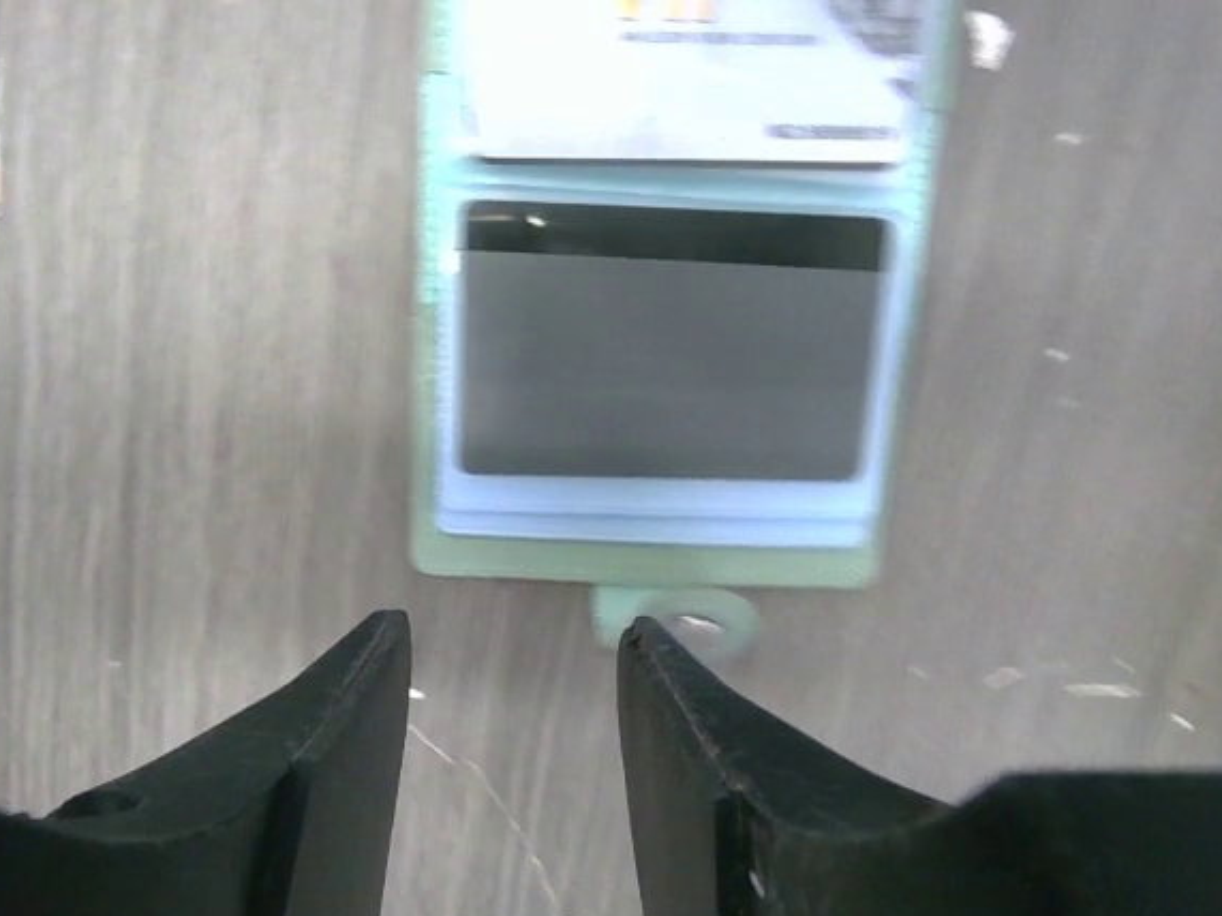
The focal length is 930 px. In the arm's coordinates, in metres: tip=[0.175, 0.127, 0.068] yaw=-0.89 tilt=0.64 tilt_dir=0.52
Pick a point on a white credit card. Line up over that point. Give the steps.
White credit card: pixel (608, 80)
Spot straight below the gripper: (481, 544)
Offset right in the picture ≈ 0.026 m
Offset up in the picture ≈ 0.094 m
Picture right, in the arm's axes = (cos(yaw), sin(yaw)) = (cos(-0.89), sin(-0.89)) = (0.629, -0.777)
Picture up, in the arm's axes = (-sin(yaw), cos(yaw)) = (0.777, 0.629)
Move = offset right · picture right + offset up · picture up = 0.026 · (0.629, -0.777) + 0.094 · (0.777, 0.629) = (0.089, 0.039) m
Target = tip + move = (0.175, 0.127) + (0.089, 0.039) = (0.264, 0.166) m
Length of the move = √(0.089² + 0.039²) = 0.097 m
Lined up already (within 0.02 m)? 0.097 ≥ 0.02, so no
